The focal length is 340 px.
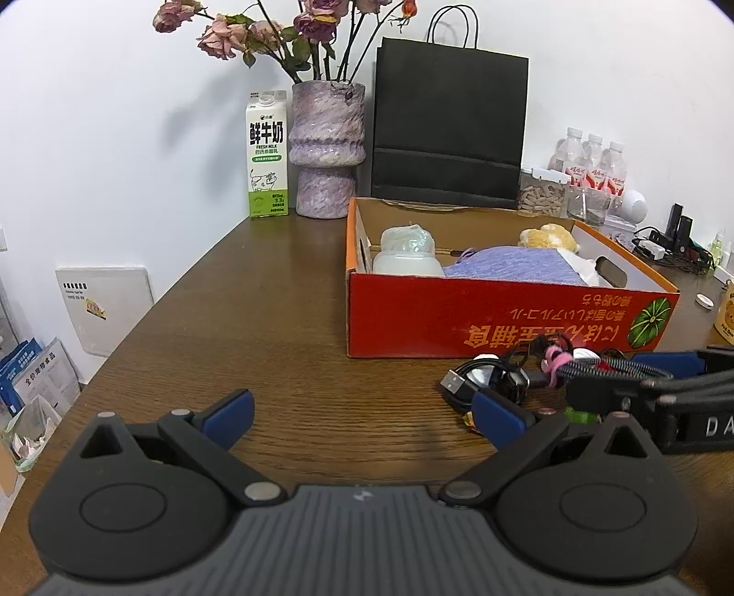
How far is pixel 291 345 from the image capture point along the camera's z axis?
27.0 centimetres

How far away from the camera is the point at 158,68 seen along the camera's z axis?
0.522m

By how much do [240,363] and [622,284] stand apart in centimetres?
41.5

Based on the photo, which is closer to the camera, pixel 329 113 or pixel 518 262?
pixel 518 262

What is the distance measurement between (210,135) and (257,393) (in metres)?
0.629

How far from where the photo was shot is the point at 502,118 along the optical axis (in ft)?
1.566

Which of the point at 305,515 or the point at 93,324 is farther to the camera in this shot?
the point at 93,324

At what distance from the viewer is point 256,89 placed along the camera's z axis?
1.854ft

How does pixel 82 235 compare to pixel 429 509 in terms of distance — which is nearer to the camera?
pixel 429 509

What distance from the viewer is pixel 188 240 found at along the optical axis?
73.2 cm

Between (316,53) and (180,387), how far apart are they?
0.504 meters

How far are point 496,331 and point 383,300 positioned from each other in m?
0.090

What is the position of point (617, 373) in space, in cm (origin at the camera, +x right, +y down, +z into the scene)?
(11.8, 3.1, 12.6)

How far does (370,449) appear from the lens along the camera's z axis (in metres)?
0.186

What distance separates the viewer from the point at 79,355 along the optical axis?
0.947 m

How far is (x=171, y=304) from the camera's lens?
12.60 inches

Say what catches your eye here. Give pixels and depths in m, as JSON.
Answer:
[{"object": "brown table", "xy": [285, 321], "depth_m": 0.302}, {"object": "red box", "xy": [504, 316], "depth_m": 0.236}, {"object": "milk", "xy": [267, 155], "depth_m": 0.544}, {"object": "vase", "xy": [327, 146], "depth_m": 0.510}, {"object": "bag", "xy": [450, 123], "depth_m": 0.496}]

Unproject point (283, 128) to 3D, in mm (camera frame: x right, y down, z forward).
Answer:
(-139, -309, 526)
